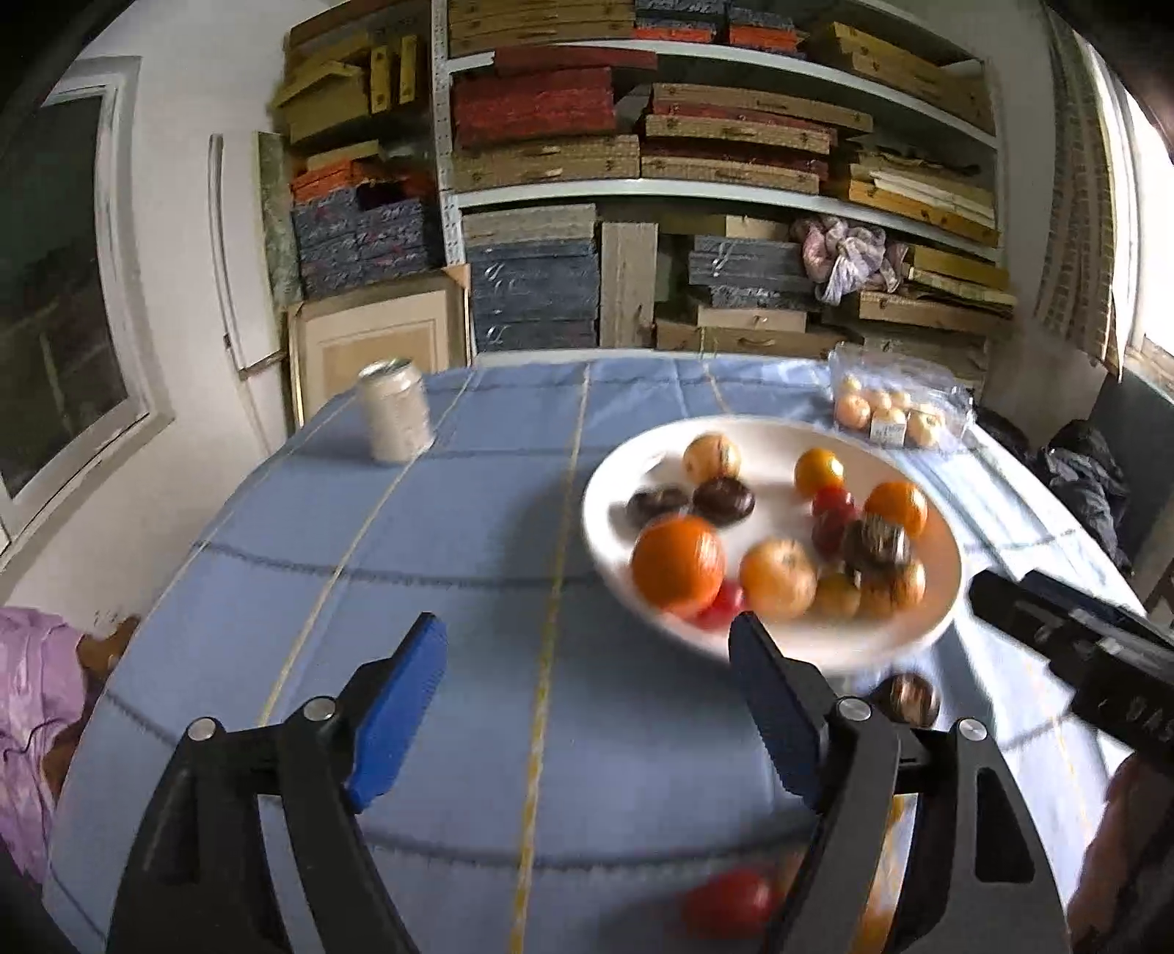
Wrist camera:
The orange at <679, 558> or the plate at <772, 445>, which one's closer? Use a full sentence.
Measured from the camera, the closer of the plate at <772, 445> and the orange at <679, 558> is the orange.

Set the gripper width for the orange at <679, 558>: how wide is it? I need it in centimeters. Use a full sentence.
To grasp the orange at <679, 558>, the gripper must open about 4.4 centimeters.

Give me the depth of the red tomato at <727, 604>. I need it in centimeters. Use a full sentence.
From where the picture was taken, the red tomato at <727, 604> is about 21.5 centimeters away.

